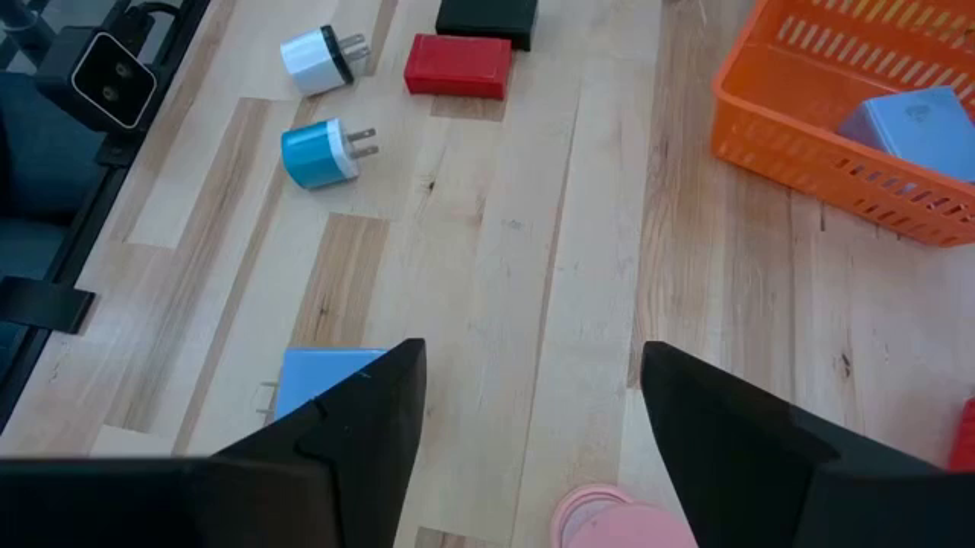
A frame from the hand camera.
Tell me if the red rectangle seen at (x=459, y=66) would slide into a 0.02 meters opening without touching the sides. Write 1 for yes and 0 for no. 0
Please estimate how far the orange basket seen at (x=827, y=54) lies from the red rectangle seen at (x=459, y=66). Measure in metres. 0.217 meters.
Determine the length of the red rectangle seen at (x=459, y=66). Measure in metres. 0.063 meters.
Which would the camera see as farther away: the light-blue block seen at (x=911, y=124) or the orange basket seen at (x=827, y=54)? The orange basket.
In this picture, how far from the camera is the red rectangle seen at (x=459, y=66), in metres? 0.299 meters.
